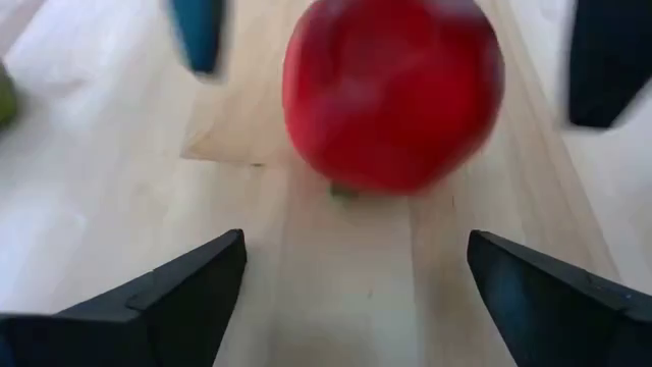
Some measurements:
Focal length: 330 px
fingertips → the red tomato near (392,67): 2.2 in.
